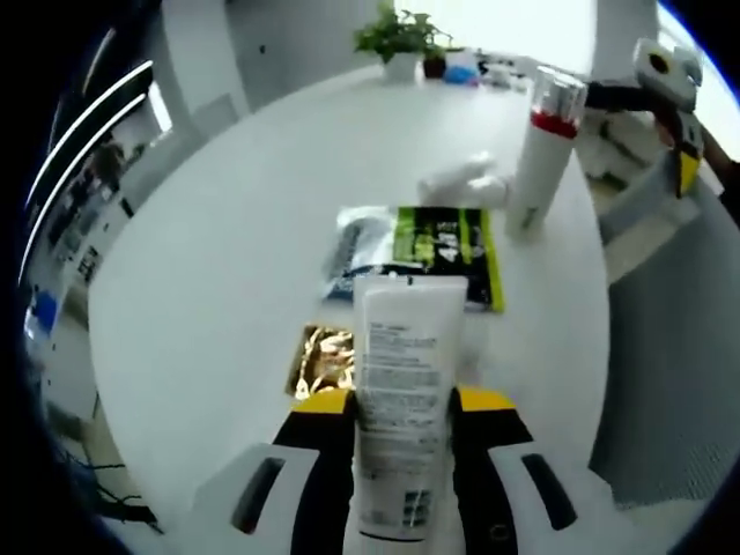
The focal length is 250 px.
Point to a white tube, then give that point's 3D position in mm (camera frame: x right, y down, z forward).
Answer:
(399, 393), at (3, 50, 105)

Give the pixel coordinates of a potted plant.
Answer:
(399, 41)

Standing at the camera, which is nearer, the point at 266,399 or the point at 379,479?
the point at 379,479

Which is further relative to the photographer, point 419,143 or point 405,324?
point 419,143

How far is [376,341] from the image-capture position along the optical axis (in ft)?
0.370

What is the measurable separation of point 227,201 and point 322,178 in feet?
0.571

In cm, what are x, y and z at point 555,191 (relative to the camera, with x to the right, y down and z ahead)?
(13.8, -7.9, 16.5)

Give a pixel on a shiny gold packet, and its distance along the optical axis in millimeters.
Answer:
(324,356), 175 millimeters

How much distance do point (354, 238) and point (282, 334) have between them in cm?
11.3

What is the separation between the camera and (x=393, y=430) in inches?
3.93

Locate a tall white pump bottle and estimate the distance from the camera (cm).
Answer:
(541, 156), 14.2 cm

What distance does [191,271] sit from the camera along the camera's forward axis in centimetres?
24.3

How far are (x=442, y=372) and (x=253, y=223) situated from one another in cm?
28.8

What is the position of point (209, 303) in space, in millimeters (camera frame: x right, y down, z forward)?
(-200, 21, 212)

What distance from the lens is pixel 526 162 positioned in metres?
0.157

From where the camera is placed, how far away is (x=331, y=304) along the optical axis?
20.0cm

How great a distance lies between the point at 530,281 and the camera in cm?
19.5

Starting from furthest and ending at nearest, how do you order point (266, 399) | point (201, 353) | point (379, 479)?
1. point (201, 353)
2. point (266, 399)
3. point (379, 479)

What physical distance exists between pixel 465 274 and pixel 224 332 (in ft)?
0.753

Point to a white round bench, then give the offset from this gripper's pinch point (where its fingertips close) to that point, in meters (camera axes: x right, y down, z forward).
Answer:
[208,254], offset (-0.240, -0.089, 0.130)

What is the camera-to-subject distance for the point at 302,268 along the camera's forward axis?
0.223m

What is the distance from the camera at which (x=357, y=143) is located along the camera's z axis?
0.362m
